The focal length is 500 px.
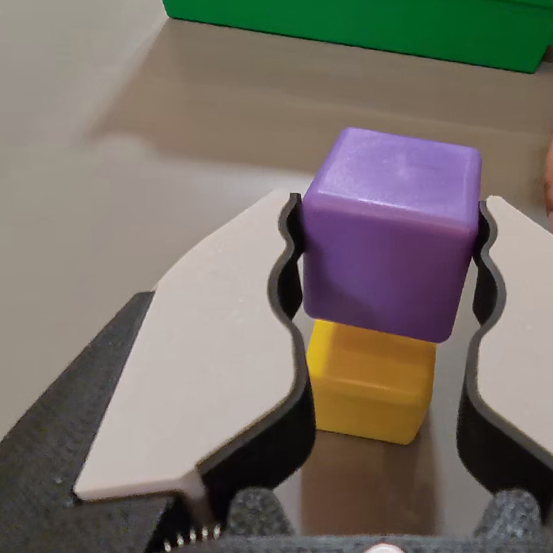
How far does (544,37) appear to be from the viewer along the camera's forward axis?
0.29 m

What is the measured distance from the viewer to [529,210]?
24.5 cm

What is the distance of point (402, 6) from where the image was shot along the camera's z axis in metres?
0.30

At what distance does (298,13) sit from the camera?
1.086 feet

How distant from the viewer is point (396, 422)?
16.6 cm

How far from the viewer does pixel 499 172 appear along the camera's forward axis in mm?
262

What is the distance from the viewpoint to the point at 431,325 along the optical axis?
13.1cm

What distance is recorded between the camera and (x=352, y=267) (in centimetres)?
12.4

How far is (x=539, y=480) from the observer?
6.1 centimetres
